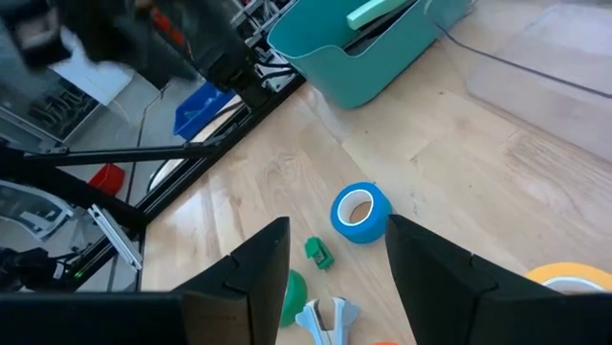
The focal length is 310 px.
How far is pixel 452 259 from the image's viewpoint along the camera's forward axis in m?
0.07

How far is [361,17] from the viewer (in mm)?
494

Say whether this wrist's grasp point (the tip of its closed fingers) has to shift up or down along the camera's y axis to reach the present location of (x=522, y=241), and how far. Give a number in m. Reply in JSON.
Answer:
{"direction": "down", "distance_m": 0.034}

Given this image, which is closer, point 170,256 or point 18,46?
point 18,46

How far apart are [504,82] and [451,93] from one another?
5.4 cm

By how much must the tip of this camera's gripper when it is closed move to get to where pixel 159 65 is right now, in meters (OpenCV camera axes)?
(-0.122, -0.100, 0.122)

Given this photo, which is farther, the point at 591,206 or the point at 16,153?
the point at 16,153

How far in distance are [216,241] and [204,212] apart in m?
0.09

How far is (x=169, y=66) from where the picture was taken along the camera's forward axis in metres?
0.23

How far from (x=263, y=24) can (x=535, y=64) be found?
6.775 ft

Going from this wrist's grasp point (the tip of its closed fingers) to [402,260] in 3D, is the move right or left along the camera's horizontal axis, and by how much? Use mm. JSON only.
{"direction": "right", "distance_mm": 17}

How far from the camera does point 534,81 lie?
0.31m

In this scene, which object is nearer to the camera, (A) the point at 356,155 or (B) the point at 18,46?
(B) the point at 18,46

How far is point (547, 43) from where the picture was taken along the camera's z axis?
1.079ft

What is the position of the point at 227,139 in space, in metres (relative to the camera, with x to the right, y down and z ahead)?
(-0.157, -0.069, 0.603)

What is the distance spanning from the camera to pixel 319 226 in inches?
14.81

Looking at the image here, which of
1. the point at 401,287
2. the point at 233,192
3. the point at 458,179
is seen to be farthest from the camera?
the point at 233,192

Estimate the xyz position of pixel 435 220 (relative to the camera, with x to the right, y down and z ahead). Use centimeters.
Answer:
(12.2, 4.4, 29.6)

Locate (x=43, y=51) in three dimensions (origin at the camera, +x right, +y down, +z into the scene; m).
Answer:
(-0.171, -0.080, 0.198)

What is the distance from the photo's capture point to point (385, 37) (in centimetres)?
38.8

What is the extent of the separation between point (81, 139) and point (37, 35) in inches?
232.02

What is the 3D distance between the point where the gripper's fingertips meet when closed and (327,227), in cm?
26.3

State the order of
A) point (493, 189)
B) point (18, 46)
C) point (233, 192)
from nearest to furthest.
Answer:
point (18, 46) < point (493, 189) < point (233, 192)

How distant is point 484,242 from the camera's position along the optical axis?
0.26 m

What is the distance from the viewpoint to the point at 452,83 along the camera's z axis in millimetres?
375

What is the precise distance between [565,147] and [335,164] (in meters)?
0.24

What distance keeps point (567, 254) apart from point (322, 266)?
0.21 m
